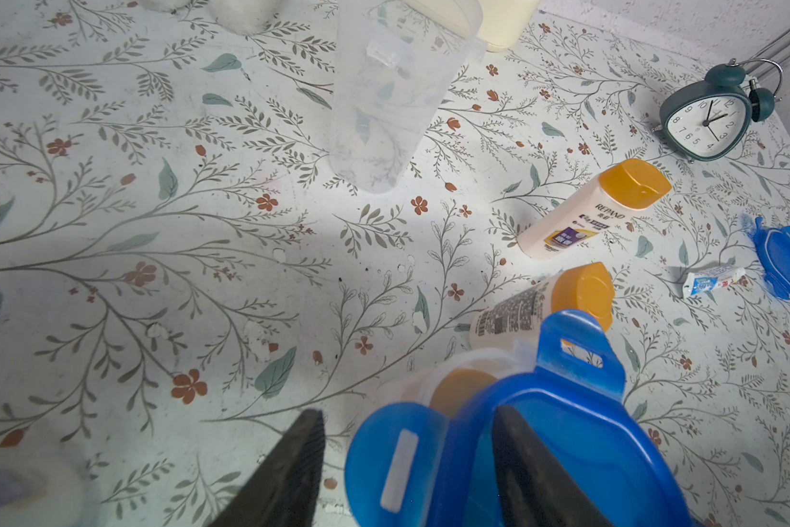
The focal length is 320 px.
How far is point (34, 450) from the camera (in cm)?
16.6
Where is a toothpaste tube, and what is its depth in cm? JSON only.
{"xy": [701, 280], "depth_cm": 33.5}
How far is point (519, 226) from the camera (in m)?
0.31
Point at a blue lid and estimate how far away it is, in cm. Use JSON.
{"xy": [778, 242], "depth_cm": 42.1}
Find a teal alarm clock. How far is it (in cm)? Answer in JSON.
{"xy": [707, 115], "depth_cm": 39.4}
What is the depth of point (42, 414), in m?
0.17
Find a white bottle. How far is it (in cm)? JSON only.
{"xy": [615, 196], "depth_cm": 21.6}
